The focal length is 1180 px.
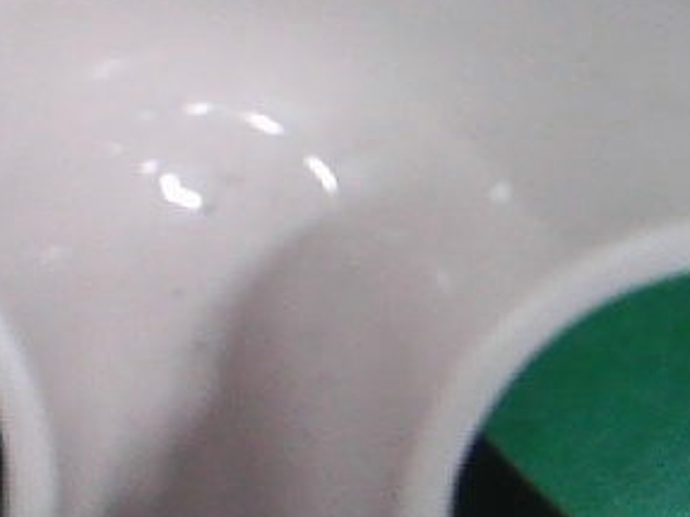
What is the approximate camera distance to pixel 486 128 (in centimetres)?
11.0

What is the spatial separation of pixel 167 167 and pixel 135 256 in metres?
0.011

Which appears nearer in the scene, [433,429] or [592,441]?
[433,429]

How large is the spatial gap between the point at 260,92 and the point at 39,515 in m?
0.048

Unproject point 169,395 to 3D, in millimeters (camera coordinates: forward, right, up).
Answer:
(98, -14, -11)

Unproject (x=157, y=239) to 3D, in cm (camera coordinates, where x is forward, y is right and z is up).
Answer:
(10.5, -1.7, 0.2)

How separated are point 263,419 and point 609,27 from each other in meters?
0.048

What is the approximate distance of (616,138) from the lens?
10.8 centimetres

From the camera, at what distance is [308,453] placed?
101 millimetres

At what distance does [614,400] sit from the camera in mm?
186

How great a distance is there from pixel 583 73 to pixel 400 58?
0.017m

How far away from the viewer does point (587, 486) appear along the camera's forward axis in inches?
7.79

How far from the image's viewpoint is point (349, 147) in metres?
0.113

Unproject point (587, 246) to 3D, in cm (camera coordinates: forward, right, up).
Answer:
(11.7, 2.3, 0.1)

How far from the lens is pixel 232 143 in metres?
0.113

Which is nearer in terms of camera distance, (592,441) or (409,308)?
(409,308)

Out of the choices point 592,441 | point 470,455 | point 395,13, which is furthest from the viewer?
point 592,441

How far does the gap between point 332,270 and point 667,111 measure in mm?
32

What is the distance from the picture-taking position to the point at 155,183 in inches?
4.31

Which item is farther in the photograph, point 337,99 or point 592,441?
point 592,441

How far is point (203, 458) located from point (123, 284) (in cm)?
1.6

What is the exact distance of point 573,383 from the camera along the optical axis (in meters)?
0.184

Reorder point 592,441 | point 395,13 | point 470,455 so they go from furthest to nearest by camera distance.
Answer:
point 592,441
point 395,13
point 470,455
